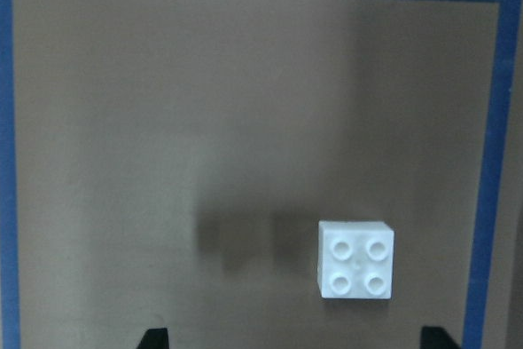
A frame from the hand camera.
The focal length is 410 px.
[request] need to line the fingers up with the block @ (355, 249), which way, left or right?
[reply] Right, that's it.
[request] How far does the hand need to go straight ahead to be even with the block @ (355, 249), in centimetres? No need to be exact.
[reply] 2 centimetres from the fingertips.
